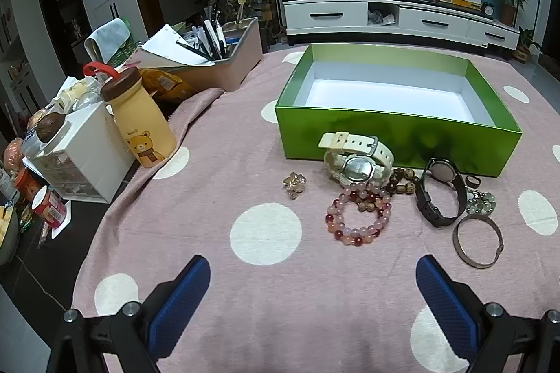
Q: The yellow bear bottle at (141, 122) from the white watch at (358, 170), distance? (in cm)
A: Approximately 28.4 cm
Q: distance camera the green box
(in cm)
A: Approximately 38.5 cm
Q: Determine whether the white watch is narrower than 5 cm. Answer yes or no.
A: No
